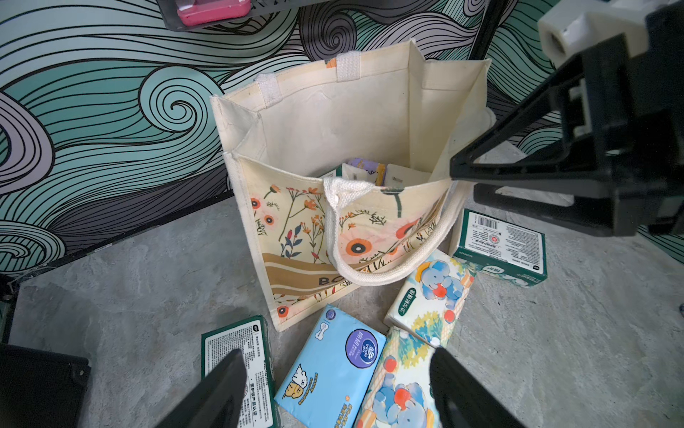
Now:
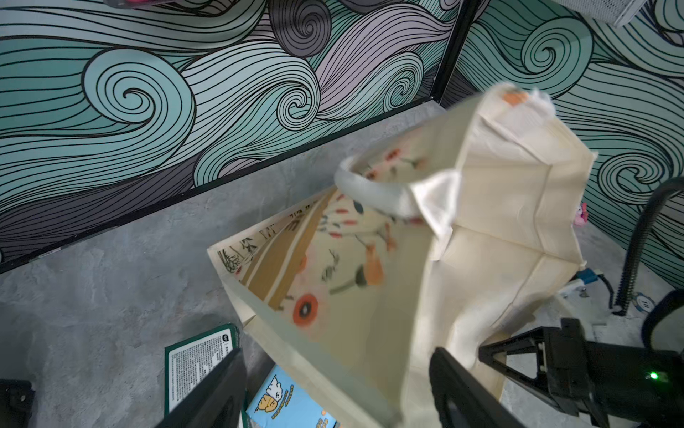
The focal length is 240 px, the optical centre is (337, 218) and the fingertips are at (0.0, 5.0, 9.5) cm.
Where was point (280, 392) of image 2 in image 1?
[305, 379]
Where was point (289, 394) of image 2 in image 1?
[314, 381]
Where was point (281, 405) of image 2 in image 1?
[307, 392]
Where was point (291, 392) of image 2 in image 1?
[316, 379]
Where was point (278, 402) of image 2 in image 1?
[304, 389]
